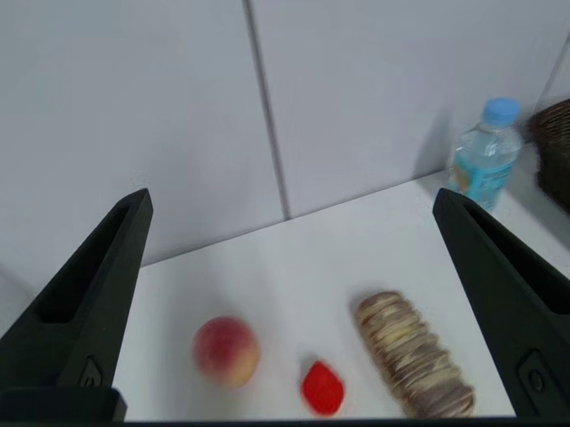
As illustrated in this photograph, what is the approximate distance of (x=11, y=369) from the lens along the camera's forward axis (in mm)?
62

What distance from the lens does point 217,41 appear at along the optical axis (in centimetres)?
37.0

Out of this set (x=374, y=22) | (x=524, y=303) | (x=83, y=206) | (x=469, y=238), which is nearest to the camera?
(x=524, y=303)

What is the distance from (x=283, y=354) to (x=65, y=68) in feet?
1.242

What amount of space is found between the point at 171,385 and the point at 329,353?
190 millimetres

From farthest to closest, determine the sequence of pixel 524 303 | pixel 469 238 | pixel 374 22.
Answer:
pixel 374 22 > pixel 469 238 > pixel 524 303

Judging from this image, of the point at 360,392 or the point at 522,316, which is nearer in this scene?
the point at 522,316

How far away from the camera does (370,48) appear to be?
1.398 ft

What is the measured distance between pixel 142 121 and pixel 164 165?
0.065m

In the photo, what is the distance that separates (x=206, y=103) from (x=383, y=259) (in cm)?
30.3

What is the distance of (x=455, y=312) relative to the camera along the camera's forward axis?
460mm

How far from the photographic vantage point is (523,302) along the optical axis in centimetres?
8.2

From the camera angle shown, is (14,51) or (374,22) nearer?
(14,51)

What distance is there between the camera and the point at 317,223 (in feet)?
1.895

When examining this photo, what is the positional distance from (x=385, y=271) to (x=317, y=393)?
7.30 inches

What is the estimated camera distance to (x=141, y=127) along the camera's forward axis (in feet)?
1.348

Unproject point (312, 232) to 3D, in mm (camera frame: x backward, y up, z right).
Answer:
(-568, -28, 39)

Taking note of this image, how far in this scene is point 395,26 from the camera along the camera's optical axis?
41.7 centimetres

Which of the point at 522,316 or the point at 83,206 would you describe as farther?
the point at 83,206

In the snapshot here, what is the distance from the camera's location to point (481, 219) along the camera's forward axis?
4.15 inches

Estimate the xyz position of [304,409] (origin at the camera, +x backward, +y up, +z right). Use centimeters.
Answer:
(-40.8, -21.1, 2.1)

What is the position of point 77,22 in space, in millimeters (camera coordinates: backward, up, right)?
(-323, 165, -180)

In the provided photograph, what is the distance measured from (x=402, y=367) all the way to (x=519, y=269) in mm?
336
